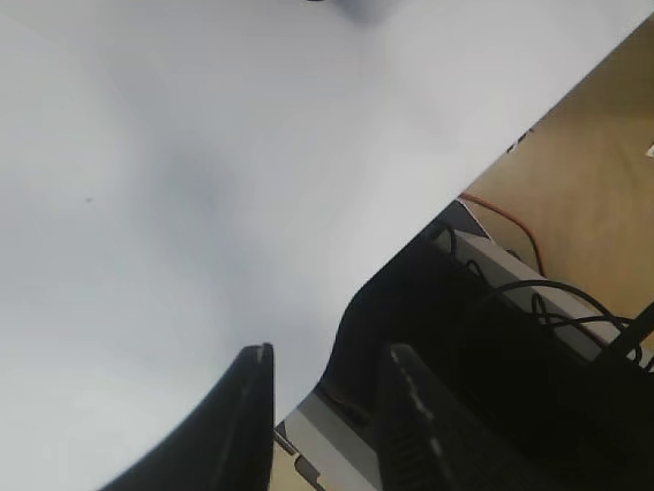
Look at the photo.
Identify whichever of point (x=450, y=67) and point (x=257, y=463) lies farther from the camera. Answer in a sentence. Given point (x=450, y=67) and point (x=257, y=463), the farther one from the lens is point (x=450, y=67).
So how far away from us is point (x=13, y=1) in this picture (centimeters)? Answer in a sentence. The estimated depth of point (x=13, y=1) from the camera is 26.5 cm.
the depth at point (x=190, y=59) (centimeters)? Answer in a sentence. From the viewpoint of this photo, point (x=190, y=59) is 29.0 cm away.
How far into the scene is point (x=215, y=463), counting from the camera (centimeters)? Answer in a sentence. The depth of point (x=215, y=463) is 7.5 cm.
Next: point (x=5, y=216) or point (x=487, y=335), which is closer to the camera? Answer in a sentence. Comparing point (x=5, y=216) and point (x=487, y=335), the smaller distance from the camera belongs to point (x=5, y=216).
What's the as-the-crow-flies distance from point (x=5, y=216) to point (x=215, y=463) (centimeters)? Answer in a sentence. The segment joining point (x=5, y=216) and point (x=215, y=463) has a length of 25.2 cm.
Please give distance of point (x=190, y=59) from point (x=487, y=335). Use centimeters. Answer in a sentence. Point (x=190, y=59) and point (x=487, y=335) sit about 53.4 cm from each other.
